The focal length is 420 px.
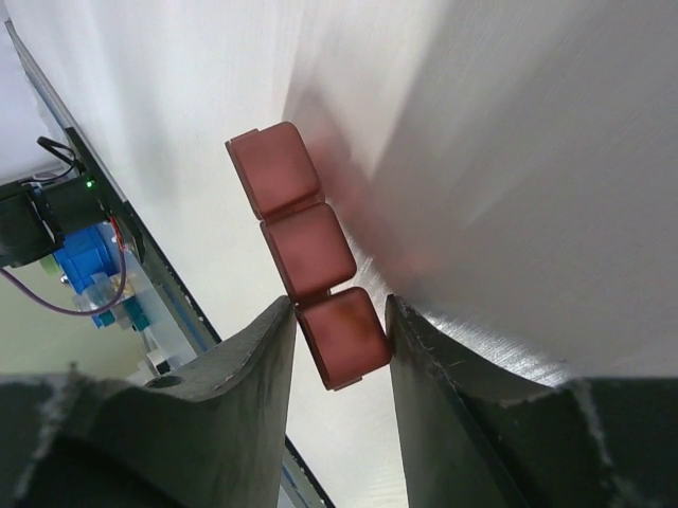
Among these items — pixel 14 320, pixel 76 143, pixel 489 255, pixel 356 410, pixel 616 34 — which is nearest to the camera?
pixel 616 34

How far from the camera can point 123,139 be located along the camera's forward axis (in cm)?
36.4

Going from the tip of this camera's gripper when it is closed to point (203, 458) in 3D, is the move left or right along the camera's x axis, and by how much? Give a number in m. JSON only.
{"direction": "left", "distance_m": 0.019}

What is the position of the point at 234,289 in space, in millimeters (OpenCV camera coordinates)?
(-78, 24, 297)

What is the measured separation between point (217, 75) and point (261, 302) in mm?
138

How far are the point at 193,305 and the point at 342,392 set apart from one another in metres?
0.264

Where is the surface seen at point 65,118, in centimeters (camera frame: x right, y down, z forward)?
(-36.9, -18.4, 54.2)

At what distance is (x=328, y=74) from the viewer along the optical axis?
5.02 inches

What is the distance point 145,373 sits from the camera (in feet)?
3.744

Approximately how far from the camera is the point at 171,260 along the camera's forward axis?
42.5 centimetres

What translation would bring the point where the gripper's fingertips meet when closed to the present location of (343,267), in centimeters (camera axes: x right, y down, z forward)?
(0.1, -1.3, -1.8)

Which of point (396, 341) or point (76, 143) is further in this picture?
point (76, 143)

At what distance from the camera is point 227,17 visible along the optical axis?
0.157 meters

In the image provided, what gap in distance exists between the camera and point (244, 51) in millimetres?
158

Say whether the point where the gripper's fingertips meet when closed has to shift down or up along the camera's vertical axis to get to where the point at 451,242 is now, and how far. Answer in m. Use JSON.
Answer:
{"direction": "up", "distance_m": 0.021}

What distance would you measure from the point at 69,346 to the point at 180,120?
75.03 inches

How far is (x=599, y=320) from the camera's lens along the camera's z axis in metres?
0.094

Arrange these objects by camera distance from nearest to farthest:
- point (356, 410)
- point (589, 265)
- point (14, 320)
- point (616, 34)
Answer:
1. point (616, 34)
2. point (589, 265)
3. point (356, 410)
4. point (14, 320)

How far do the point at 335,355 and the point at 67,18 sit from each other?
379 millimetres

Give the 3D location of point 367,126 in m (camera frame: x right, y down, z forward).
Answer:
(0.007, -0.039, 0.125)

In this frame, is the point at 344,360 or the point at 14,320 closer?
the point at 344,360

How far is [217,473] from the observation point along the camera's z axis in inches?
2.56

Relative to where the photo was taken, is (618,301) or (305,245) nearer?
(618,301)

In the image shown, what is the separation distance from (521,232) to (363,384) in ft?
0.420

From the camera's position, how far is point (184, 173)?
273 mm

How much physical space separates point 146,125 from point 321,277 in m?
0.234

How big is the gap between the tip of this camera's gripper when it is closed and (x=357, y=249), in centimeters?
2.2
